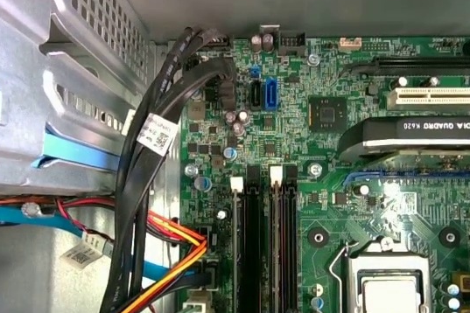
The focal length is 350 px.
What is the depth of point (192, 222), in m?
0.200
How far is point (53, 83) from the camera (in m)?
0.108
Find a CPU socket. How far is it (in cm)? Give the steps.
Pixel: (385, 302)
Opposite edges: (340, 306), (430, 301)
Size in pixels = √((430 − 340)² + (306 − 301)²) = 90 px
Real size ≈ 4.9 cm
Depth = focal length × real size ÷ size in pixels = 350 × 4.9 ÷ 90 = 19.1 cm
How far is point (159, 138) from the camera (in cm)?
13.1
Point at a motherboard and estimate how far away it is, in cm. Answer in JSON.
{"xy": [354, 174], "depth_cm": 18.5}
